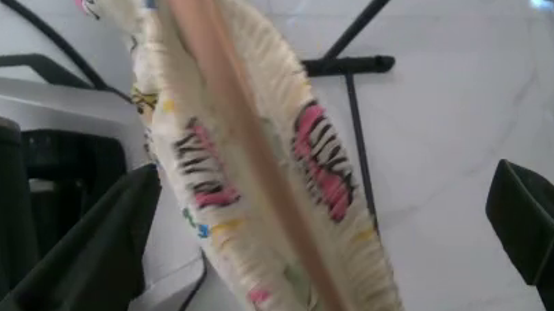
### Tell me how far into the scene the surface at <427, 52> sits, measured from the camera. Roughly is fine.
That's 128 cm.

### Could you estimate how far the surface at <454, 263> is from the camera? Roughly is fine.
It's roughly 117 cm from the lens.

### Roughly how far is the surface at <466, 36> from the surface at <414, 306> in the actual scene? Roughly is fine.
I get 80 cm.

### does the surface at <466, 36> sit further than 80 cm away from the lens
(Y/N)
Y

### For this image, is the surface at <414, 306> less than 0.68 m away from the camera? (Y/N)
N

